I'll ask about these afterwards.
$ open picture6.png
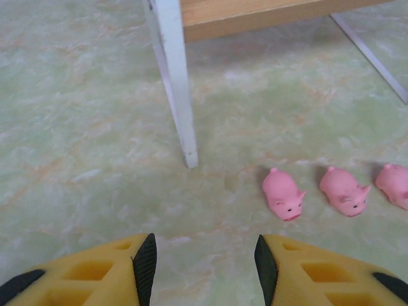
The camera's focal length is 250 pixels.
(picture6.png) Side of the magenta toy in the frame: right.
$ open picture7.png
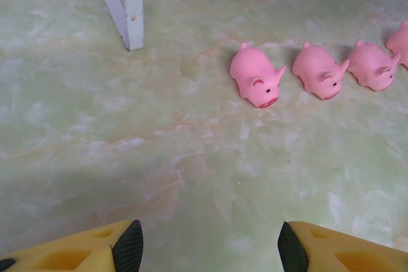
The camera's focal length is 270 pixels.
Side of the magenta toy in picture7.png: right.
